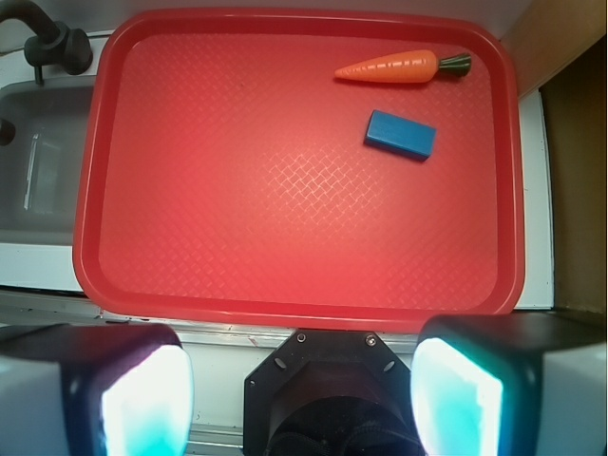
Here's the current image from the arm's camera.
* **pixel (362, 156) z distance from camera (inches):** 11.5
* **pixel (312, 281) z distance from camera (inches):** 11.1
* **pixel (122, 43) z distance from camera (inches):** 11.9
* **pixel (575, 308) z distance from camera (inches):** 10.3
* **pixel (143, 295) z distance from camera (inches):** 11.1
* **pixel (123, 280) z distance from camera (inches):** 11.2
